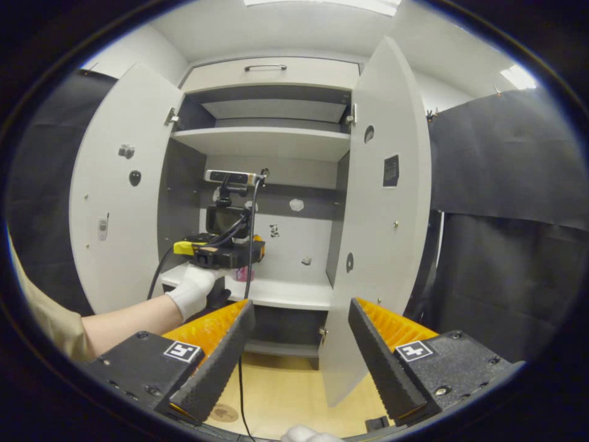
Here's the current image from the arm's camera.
closer one (point [400, 151], point [140, 204]) = point [400, 151]
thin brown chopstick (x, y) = no thin brown chopstick in this image
estimated depth of the white two-door cabinet seen at [267, 138] (millimetres) = 473
